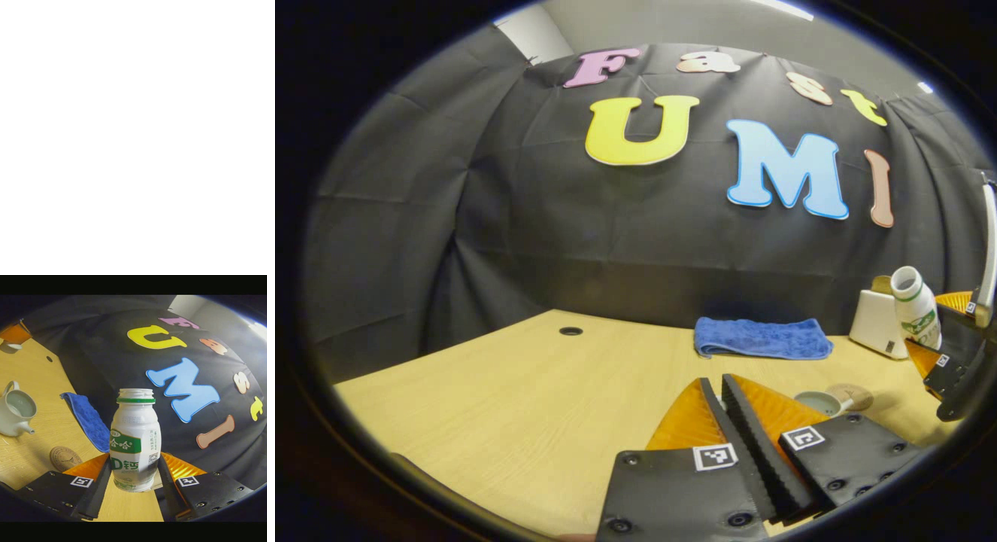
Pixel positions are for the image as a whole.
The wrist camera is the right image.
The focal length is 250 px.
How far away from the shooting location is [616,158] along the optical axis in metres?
0.633

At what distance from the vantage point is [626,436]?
21.1cm

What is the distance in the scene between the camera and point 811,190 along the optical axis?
525mm

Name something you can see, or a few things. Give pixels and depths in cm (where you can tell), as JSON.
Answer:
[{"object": "wooden table", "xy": [514, 407], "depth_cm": 23.6}, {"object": "folded blue towel", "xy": [761, 338], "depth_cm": 48.4}, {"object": "white box", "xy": [879, 324]}]

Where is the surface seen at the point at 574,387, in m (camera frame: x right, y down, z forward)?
(-0.099, 0.199, 0.317)

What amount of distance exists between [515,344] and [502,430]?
0.892 ft

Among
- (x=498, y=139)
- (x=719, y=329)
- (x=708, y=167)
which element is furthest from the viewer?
(x=498, y=139)

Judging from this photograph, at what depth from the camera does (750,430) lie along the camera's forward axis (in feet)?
0.218

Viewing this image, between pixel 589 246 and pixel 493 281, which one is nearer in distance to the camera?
pixel 589 246

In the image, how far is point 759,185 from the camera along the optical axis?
57.1cm

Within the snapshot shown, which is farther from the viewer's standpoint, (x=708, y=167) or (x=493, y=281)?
(x=493, y=281)

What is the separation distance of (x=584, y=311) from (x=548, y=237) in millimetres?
282

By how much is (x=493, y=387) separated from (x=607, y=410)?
0.176 m

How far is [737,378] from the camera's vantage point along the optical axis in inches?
4.72

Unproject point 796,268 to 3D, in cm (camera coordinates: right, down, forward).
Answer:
(44.5, -1.0, 55.4)

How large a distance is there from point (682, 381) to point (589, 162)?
0.695 m

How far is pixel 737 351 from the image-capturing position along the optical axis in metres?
0.458

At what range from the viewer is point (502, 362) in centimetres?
34.8
